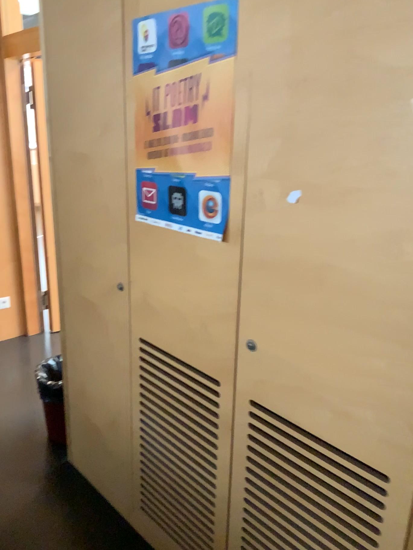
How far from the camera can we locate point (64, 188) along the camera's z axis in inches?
75.5

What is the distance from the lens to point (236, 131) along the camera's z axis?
120 centimetres

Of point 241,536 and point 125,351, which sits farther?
point 125,351

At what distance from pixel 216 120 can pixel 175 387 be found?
868 millimetres

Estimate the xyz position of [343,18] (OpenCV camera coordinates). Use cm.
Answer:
(27, -50, 94)

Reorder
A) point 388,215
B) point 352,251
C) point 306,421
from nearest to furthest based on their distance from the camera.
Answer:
point 388,215 → point 352,251 → point 306,421

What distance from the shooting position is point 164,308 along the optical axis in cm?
157

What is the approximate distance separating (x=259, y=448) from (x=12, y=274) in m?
2.83

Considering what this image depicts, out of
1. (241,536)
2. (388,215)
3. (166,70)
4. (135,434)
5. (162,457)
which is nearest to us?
(388,215)

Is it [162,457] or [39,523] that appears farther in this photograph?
[39,523]

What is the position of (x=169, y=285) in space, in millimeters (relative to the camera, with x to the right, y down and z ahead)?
(-119, 34, 1532)

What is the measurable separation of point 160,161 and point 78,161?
51 centimetres

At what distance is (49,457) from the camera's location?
2389mm

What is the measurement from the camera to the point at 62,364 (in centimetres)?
225

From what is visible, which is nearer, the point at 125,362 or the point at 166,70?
the point at 166,70

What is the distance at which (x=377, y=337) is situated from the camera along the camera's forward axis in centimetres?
102

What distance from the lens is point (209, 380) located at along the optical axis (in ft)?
4.83

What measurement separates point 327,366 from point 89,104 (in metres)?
1.20

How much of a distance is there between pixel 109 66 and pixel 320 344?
3.62 ft

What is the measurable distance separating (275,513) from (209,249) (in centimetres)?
77

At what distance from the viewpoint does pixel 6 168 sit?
11.2ft

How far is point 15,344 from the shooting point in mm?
3633

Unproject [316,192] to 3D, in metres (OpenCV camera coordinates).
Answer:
(0.24, -0.18, 1.07)
